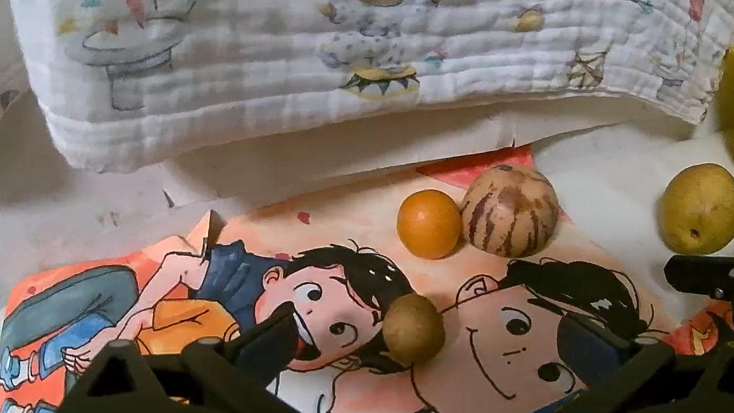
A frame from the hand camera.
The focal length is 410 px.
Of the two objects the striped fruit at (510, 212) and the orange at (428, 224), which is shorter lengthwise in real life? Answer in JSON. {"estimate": "orange"}
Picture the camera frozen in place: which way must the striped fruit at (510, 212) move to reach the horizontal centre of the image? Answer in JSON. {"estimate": "left"}
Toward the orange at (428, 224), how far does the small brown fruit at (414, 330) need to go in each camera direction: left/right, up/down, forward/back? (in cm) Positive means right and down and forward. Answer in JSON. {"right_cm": 0.6, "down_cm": -4.1, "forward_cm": 4.5}
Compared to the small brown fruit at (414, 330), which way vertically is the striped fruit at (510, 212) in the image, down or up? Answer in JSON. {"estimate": "up"}
